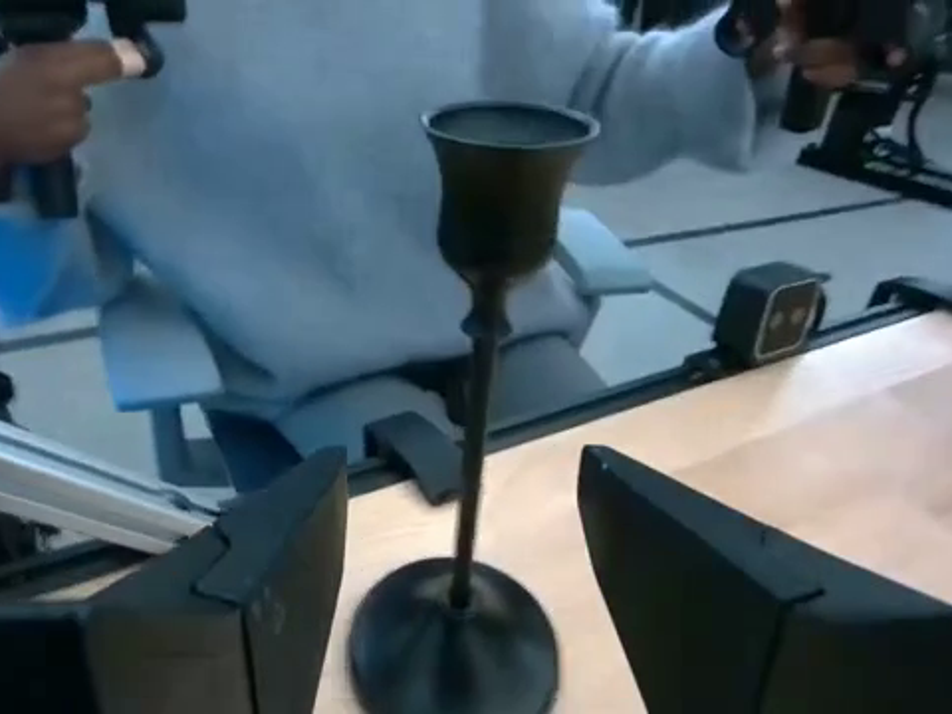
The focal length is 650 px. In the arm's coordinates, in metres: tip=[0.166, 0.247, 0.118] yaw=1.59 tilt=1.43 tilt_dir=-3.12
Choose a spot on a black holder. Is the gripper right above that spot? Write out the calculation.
Black holder: at (455, 643)
Going straight down, the gripper lands: below the picture
Offset right in the picture ≈ 0.011 m
Offset up in the picture ≈ 0.048 m
Picture right, in the arm's axes = (cos(yaw), sin(yaw)) = (cos(1.59), sin(1.59)) = (-0.019, 1.000)
Picture up, in the arm's axes = (-sin(yaw), cos(yaw)) = (-1.000, -0.019)
Move = offset right × picture right + offset up × picture up = 0.011 × (-0.019, 1.000) + 0.048 × (-1.000, -0.019) = (-0.048, 0.010) m
Goal = tip + move = (0.166, 0.247) + (-0.048, 0.010) = (0.118, 0.257) m
Distance to move = √((-0.048)² + 0.010²) = 0.049 m
Lined up (within 0.02 m)? 0.049 ≥ 0.02, so no
